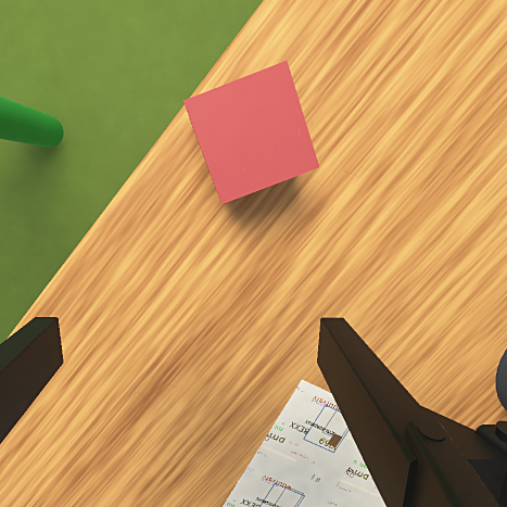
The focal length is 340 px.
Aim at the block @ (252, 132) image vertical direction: up
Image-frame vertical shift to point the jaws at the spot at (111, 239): up
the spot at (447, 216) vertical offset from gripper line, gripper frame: up: 24mm
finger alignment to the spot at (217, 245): right: 8mm, up: 5mm
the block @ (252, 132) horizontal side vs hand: right
